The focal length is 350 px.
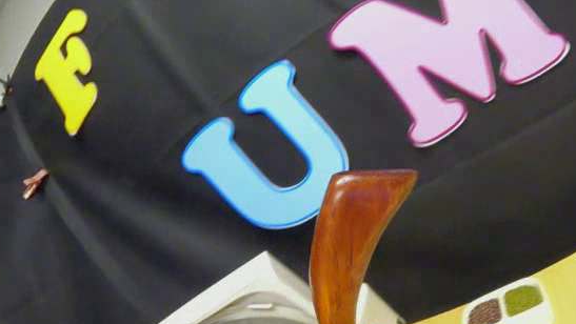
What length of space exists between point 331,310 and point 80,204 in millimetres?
884

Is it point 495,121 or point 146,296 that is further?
point 146,296

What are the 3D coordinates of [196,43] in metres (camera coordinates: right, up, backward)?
(-0.198, 0.280, -0.649)

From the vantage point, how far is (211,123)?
68.3cm

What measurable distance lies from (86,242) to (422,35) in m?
0.962

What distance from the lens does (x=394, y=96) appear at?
559 mm

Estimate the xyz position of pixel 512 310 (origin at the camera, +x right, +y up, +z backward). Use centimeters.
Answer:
(36.8, -28.2, -41.9)

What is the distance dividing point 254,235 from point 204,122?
0.958 feet

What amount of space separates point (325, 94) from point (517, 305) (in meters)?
0.548

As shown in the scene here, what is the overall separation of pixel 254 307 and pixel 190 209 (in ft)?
1.520

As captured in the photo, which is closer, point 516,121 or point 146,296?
point 516,121

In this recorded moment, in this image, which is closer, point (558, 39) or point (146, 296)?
point (558, 39)

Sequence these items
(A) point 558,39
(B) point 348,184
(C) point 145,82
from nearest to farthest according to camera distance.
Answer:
(B) point 348,184 < (A) point 558,39 < (C) point 145,82

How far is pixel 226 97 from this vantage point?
65.9 cm

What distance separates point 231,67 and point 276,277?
0.489 m

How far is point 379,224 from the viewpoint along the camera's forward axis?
0.100 metres

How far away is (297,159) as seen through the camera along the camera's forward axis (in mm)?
650

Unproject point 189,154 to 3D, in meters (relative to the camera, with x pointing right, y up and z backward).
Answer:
(-0.216, 0.021, -0.710)

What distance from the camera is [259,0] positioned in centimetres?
58.1

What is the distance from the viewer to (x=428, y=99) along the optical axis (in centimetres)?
54.1

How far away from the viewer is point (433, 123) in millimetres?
550

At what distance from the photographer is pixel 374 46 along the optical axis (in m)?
0.543

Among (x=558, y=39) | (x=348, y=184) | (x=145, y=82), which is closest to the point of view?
(x=348, y=184)
